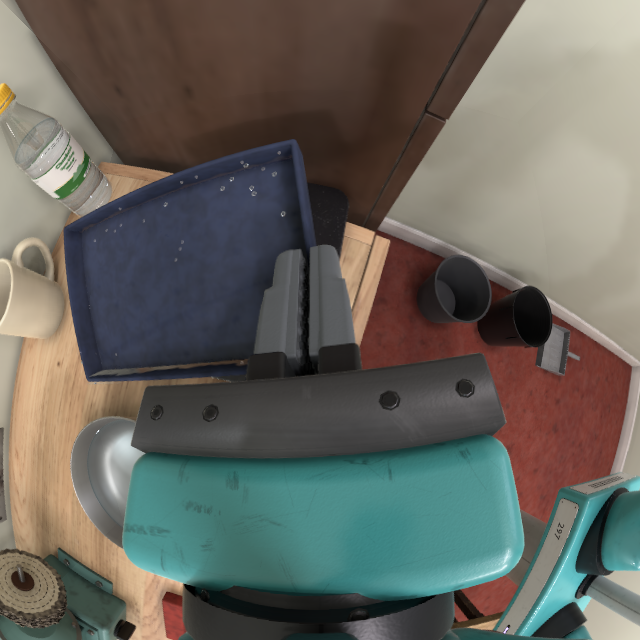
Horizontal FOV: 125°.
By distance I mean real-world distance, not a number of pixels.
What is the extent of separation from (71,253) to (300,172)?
167 millimetres

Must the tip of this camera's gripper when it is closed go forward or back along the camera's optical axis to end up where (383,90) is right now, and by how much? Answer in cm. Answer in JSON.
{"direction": "forward", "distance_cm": 2.7}

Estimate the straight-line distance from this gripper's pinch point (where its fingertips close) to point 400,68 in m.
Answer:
0.155

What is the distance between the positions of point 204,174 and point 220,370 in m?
0.104

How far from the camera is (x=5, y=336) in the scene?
0.217m

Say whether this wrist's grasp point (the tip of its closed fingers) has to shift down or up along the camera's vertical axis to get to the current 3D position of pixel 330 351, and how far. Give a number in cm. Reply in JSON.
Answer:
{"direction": "down", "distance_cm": 2.6}

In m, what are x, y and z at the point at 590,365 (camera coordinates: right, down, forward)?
(1.639, 0.276, 1.222)

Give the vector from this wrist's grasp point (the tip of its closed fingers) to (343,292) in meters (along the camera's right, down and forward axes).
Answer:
(0.010, 0.009, -0.035)

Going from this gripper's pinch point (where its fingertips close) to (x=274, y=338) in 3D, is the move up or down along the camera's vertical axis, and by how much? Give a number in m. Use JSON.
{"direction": "down", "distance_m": 0.023}

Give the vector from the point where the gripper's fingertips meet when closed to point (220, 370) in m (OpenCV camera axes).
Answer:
(-0.048, 0.043, 0.012)

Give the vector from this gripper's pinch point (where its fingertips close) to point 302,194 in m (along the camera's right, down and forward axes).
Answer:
(-0.005, -0.039, -0.007)

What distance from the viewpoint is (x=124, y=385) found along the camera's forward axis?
0.262 m

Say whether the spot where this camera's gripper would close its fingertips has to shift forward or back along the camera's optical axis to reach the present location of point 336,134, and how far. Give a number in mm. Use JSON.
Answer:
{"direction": "forward", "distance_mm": 87}

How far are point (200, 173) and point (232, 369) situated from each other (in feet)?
0.342

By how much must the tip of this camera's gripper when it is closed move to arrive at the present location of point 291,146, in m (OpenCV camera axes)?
(-0.011, -0.064, -0.009)

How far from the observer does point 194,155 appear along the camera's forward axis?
0.299 m

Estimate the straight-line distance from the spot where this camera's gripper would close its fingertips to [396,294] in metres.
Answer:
1.068

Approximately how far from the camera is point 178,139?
0.886 feet

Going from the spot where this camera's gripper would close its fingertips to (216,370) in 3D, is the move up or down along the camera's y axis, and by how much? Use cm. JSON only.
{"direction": "down", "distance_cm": 4.4}

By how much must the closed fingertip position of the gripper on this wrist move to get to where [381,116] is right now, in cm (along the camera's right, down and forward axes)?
(5.0, -13.8, 5.2)
